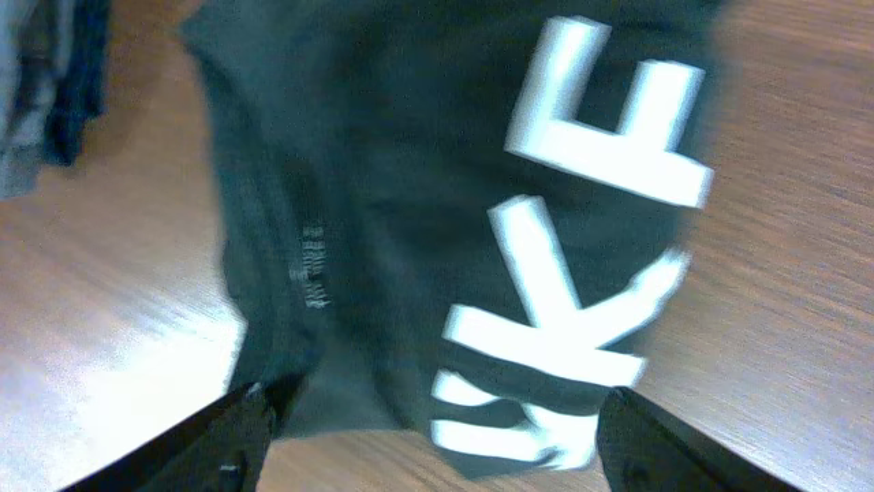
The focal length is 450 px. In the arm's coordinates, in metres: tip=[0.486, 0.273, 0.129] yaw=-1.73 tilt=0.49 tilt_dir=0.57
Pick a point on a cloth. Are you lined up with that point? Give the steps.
Cloth: at (456, 261)
Where the gripper would land: (500, 327)
Gap right in the picture ≈ -0.017 m
Gap up in the picture ≈ 0.024 m
Picture right, in the arm's axes = (cos(yaw), sin(yaw)) = (cos(-1.73), sin(-1.73)) = (-0.159, -0.987)
Picture up, in the arm's axes = (-sin(yaw), cos(yaw)) = (0.987, -0.159)
Move = gap right * picture right + gap up * picture up = -0.017 * (-0.159, -0.987) + 0.024 * (0.987, -0.159) = (0.026, 0.013) m
Target = tip + move = (0.486, 0.273) + (0.026, 0.013) = (0.512, 0.286) m
Length of the move = sqrt(0.026^2 + 0.013^2) = 0.029 m
Lined up (within 0.02 m)? 0.029 >= 0.02, so no
